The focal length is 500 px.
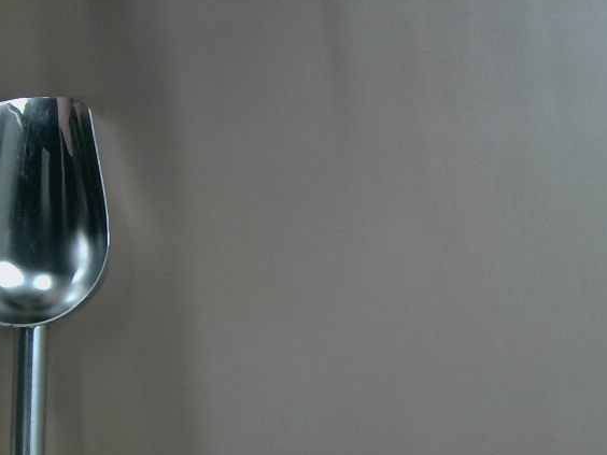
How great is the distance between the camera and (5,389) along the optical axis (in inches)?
13.37

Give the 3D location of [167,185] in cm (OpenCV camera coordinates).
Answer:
(-9.3, -2.9, 34.0)

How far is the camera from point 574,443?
1.185 feet

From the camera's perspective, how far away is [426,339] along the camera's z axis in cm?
35.3

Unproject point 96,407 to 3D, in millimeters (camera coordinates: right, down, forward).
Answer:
(-145, 126, 344)

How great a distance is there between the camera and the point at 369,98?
344 millimetres

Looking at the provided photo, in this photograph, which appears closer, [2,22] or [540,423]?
[2,22]

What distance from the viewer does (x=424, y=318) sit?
353 millimetres

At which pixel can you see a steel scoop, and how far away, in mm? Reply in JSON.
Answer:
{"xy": [29, 213], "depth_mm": 313}

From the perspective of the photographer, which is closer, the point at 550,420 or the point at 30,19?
the point at 30,19

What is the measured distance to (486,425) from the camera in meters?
0.358

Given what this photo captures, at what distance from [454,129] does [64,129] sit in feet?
0.859

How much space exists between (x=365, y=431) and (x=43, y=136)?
29.7 centimetres

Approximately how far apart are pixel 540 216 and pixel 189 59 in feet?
0.874

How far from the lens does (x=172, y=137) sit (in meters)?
0.339

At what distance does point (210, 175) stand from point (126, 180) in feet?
0.188

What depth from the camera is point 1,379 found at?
339mm
